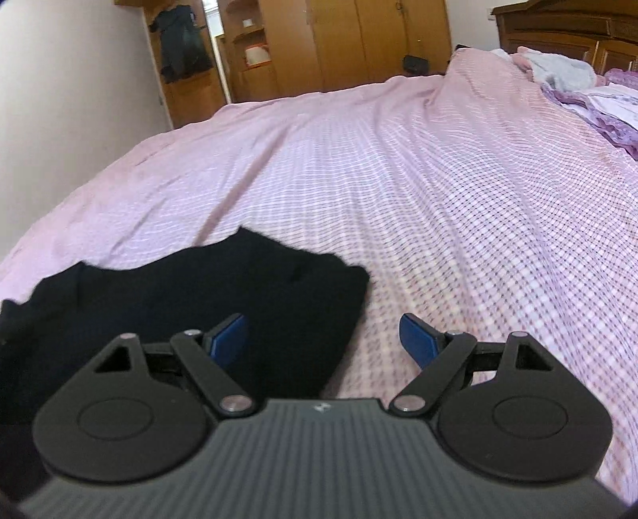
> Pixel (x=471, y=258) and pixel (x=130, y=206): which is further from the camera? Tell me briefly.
I'd go with pixel (x=130, y=206).
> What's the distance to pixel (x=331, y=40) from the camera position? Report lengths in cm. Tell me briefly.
Estimated at 197.4 cm.
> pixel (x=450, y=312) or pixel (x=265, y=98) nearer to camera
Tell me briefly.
Pixel (x=450, y=312), by the look of it.
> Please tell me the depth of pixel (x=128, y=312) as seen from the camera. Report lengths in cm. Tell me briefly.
I'd estimate 21.2 cm.
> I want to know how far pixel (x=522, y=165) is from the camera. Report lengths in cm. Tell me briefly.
Somewhere near 28.8 cm.
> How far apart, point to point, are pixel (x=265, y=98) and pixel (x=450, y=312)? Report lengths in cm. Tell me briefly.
Close to 268.2 cm.
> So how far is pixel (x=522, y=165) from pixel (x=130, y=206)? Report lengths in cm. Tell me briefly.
About 62.9 cm.
